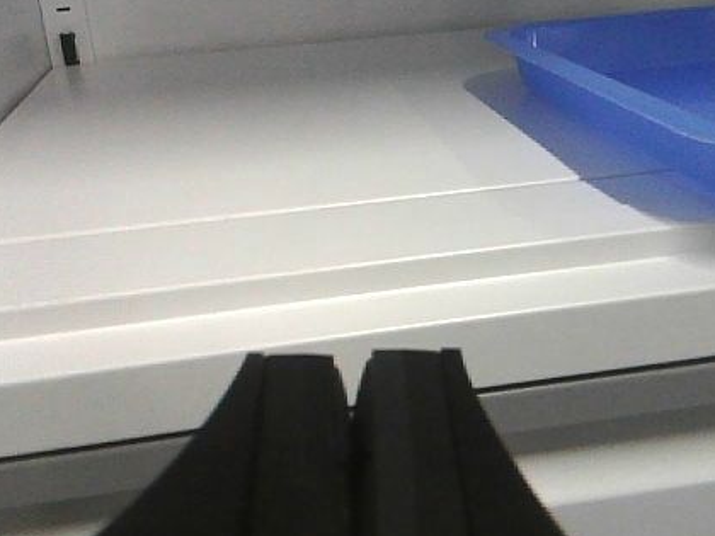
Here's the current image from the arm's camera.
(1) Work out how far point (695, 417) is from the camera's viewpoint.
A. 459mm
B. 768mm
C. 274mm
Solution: C
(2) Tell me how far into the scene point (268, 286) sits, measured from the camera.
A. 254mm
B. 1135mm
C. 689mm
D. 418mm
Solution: A
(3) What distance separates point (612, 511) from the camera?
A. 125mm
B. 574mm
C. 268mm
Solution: C
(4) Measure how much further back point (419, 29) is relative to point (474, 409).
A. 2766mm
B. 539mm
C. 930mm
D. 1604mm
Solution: B
